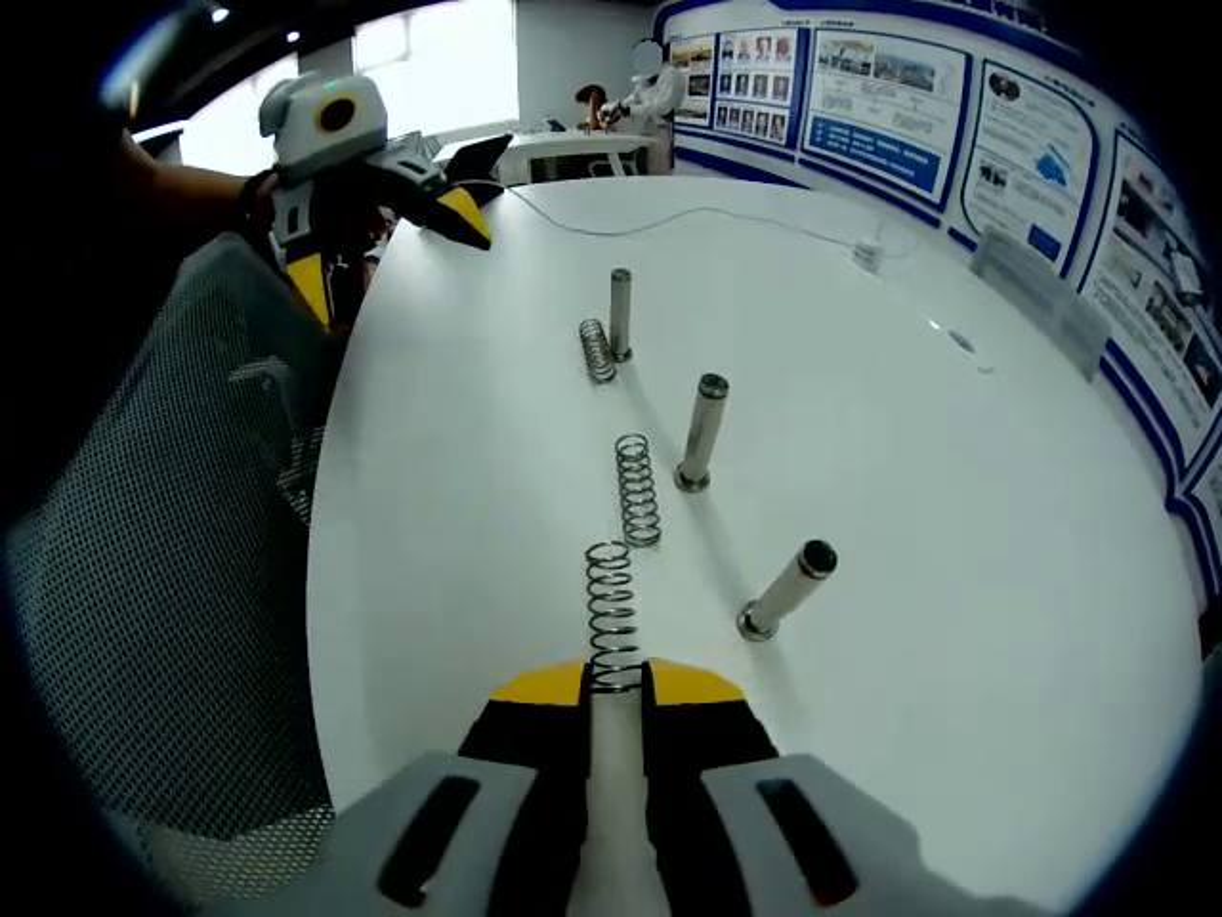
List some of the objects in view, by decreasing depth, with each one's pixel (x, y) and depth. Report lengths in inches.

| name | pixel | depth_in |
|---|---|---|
| small white device | [865, 253] | 15.1 |
| metal rod | [621, 279] | 7.9 |
| metal rod | [692, 474] | 7.0 |
| metal rod | [816, 562] | 3.9 |

